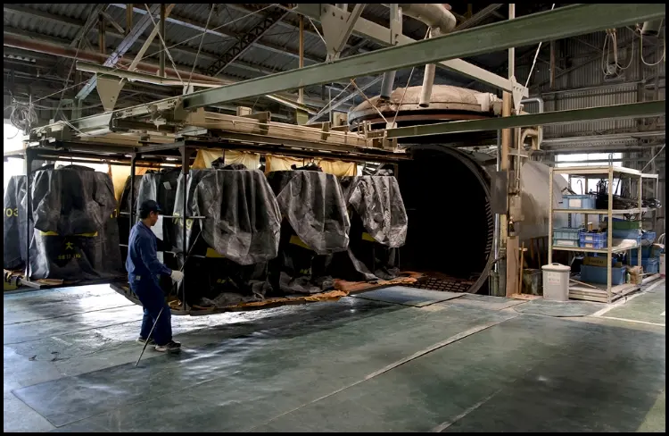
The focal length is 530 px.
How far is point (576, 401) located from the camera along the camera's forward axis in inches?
185

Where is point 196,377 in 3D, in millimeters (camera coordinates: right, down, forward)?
(-1382, 1596, 5266)

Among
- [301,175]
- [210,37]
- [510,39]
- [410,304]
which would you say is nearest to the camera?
[510,39]

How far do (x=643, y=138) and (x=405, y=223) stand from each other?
12.9 m

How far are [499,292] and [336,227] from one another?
4132 mm

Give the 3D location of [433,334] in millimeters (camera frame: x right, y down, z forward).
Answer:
(1332, 1573, 7098)

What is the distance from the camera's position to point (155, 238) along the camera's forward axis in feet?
20.9

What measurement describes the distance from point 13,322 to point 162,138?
11.2ft

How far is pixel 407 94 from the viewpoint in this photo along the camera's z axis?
407 inches

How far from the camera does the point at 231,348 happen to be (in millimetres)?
6297

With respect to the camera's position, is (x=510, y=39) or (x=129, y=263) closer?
(x=510, y=39)

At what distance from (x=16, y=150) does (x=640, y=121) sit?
58.6 ft

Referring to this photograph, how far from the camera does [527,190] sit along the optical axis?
11.0m

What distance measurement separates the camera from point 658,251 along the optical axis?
12.9m

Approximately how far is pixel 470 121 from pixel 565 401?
3.89 meters

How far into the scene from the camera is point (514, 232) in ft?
33.2

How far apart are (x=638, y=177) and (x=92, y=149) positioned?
1081 centimetres

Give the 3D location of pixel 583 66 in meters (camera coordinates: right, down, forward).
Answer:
(9.09, -5.51, 19.16)

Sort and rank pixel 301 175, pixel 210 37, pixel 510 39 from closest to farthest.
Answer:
pixel 510 39
pixel 301 175
pixel 210 37

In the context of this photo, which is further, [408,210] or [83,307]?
[408,210]

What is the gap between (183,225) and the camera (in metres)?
6.43

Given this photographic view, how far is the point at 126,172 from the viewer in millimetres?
9625

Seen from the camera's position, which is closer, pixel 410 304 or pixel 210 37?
pixel 410 304
